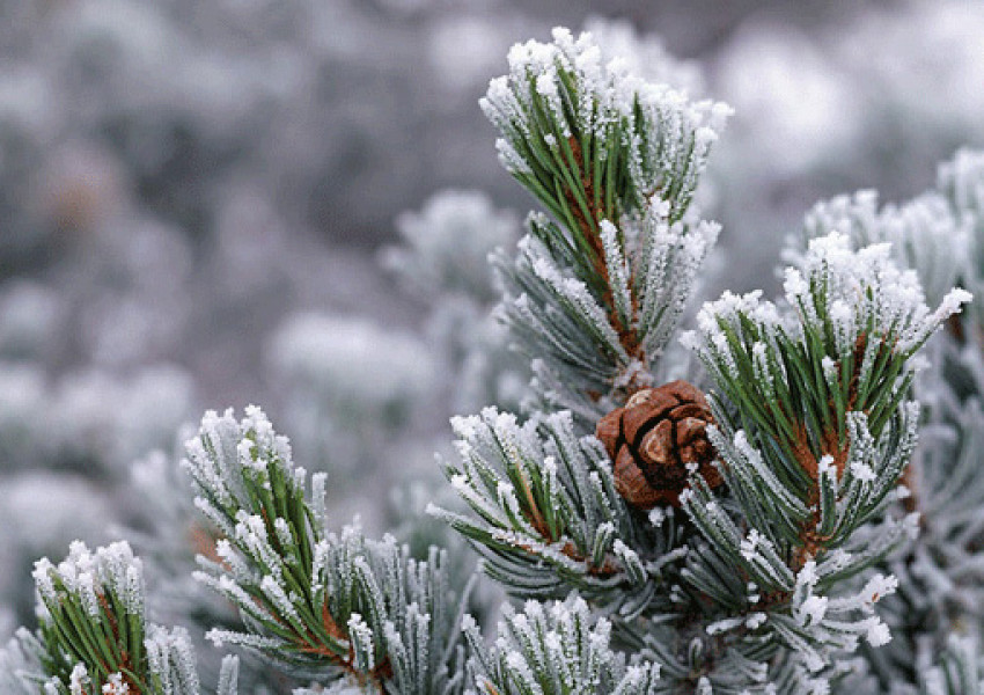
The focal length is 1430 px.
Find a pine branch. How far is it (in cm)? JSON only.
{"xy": [809, 448], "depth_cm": 31.1}
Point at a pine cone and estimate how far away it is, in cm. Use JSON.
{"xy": [659, 444], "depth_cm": 32.5}
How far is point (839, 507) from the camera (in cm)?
30.9
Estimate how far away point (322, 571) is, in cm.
32.2
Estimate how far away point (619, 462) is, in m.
0.333
